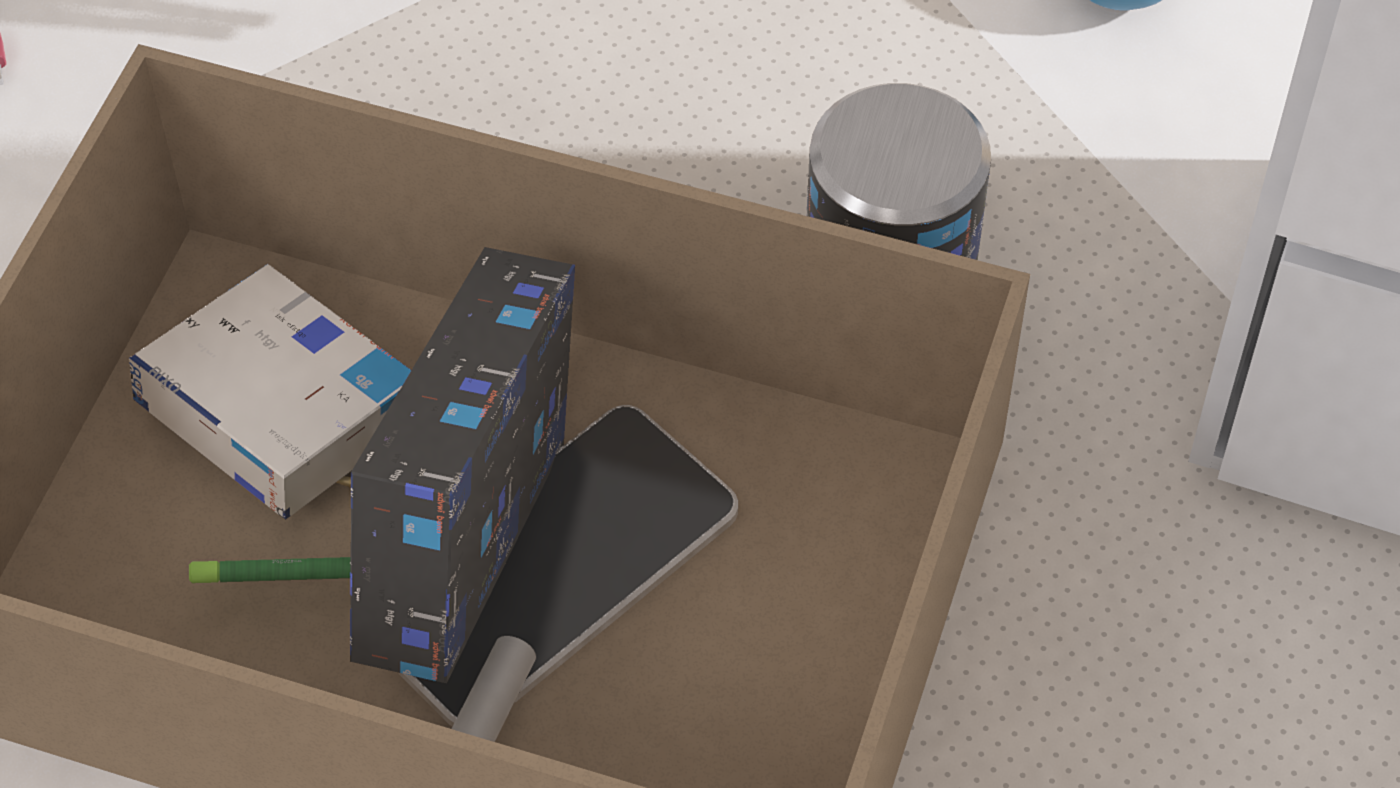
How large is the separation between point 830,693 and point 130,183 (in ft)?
1.187

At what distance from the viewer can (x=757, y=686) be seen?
109.3 centimetres

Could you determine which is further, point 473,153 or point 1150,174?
point 1150,174

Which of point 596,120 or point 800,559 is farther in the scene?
point 596,120

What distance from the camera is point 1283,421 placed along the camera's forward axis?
3.572 feet

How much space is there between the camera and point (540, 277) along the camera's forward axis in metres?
1.096

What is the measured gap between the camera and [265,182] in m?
1.172

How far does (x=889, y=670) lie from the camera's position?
96.5 cm

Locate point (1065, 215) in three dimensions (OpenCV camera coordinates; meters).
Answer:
(0.164, -0.080, 1.229)

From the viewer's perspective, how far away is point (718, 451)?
3.791ft

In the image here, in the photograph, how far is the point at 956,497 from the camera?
1005mm

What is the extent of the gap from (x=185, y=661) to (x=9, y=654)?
8.5 centimetres

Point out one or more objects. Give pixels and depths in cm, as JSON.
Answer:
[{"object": "box", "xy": [269, 388], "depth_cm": 112.9}, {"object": "cylinder", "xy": [496, 688], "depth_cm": 106.1}]

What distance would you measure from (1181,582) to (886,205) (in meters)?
0.199

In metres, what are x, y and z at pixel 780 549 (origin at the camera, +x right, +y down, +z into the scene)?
(0.033, 0.064, 1.128)

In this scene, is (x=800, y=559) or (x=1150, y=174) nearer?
(x=800, y=559)

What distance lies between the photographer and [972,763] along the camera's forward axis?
42.40 inches

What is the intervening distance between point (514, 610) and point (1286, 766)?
31.3cm
